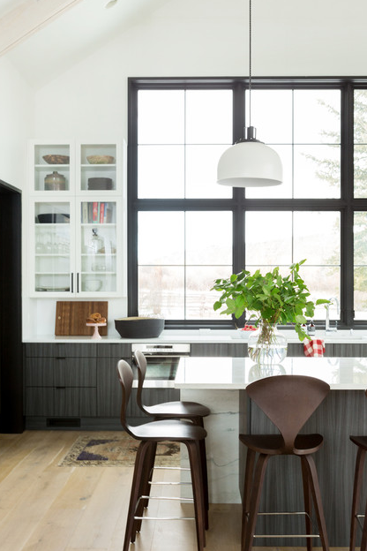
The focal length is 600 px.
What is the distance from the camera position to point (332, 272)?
6.00 meters

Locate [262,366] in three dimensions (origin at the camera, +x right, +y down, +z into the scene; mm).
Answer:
(428, 495, 3254)

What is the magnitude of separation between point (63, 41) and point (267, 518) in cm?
426

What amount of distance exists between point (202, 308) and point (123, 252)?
1001mm

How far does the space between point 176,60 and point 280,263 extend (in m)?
2.23

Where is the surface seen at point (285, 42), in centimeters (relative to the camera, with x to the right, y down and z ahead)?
(99, -225, 594)

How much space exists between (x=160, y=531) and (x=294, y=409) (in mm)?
1179

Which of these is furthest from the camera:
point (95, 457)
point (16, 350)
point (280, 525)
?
point (16, 350)

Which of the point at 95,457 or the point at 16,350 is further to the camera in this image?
the point at 16,350

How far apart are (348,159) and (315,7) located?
1497 millimetres

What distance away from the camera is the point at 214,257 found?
19.8ft

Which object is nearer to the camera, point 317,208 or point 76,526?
point 76,526

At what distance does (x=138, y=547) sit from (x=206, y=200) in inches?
147

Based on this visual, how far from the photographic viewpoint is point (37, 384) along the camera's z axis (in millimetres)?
5281

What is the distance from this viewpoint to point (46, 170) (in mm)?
5649

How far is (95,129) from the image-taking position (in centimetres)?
594

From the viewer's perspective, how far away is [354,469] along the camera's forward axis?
298 cm

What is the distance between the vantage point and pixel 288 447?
8.28 feet

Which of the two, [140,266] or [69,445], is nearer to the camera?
[69,445]

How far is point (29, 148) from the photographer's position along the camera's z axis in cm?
560

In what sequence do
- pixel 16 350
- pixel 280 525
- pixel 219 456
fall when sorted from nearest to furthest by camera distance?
pixel 280 525 → pixel 219 456 → pixel 16 350

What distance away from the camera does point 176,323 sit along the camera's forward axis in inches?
234

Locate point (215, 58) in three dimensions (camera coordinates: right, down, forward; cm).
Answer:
(31, -211, 595)
